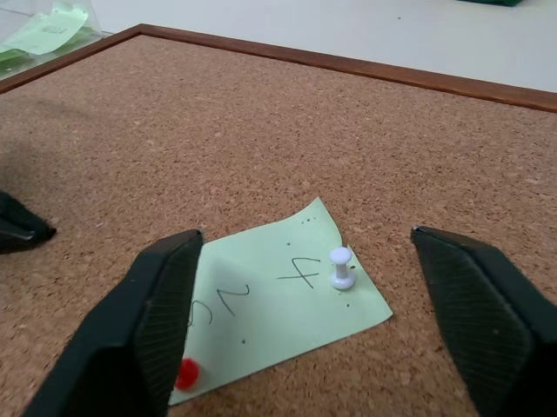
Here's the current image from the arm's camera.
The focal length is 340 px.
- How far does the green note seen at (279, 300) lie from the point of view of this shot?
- 10.6 cm.
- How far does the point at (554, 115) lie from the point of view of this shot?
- 16.6 cm.
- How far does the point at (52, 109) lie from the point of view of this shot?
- 21.4 cm.
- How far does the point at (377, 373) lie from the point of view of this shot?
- 8.9 cm.
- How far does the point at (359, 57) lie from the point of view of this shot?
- 25.4 cm.
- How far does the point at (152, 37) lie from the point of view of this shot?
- 29.8 cm.
